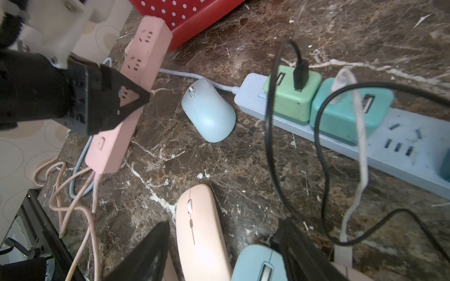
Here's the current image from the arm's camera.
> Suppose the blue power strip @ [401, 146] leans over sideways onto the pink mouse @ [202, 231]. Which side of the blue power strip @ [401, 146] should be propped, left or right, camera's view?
Left.
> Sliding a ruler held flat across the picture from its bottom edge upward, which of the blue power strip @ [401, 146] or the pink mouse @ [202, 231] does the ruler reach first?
The pink mouse.
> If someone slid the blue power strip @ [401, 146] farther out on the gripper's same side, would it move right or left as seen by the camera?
Right.
